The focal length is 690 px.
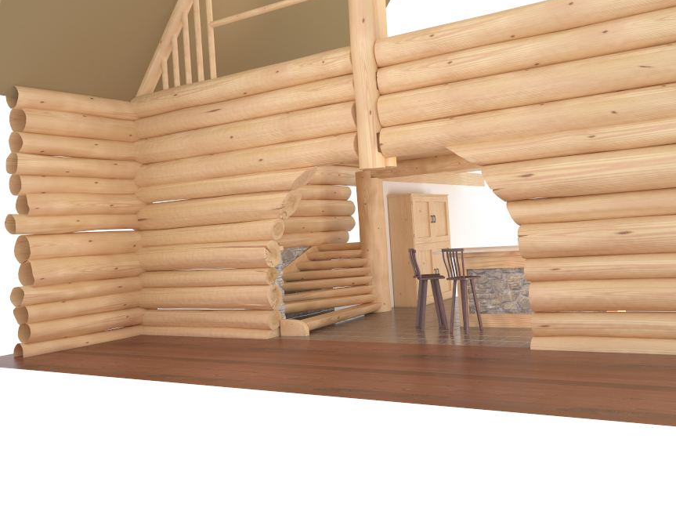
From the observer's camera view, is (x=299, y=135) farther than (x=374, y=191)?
No

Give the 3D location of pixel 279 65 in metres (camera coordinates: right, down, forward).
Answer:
(-0.95, -3.05, 11.23)

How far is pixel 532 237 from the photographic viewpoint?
8929mm

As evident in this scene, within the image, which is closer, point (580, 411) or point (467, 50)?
point (580, 411)

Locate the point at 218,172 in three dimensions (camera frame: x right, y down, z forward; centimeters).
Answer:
(-206, -141, 1202)

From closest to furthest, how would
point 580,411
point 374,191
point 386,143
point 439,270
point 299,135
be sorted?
point 580,411
point 386,143
point 299,135
point 374,191
point 439,270

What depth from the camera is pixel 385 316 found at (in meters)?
13.5

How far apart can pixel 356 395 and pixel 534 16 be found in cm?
533

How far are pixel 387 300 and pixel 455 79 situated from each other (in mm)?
5840

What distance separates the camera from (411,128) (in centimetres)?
989

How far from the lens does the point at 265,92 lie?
11.6 m

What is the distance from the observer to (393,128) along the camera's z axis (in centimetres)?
1010

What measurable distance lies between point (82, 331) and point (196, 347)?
7.92ft

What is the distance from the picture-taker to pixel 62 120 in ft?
39.0

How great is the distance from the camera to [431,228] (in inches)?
604

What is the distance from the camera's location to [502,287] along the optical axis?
11.1 metres

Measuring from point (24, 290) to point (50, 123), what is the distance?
2791 millimetres

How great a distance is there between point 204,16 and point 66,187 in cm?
412

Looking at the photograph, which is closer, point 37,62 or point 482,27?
point 482,27

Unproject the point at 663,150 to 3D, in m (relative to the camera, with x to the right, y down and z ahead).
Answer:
(3.83, -1.21, 8.03)

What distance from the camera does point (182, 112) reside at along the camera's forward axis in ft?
41.0

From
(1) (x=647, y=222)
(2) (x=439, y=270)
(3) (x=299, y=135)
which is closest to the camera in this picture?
(1) (x=647, y=222)

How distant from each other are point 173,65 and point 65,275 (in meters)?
4.20
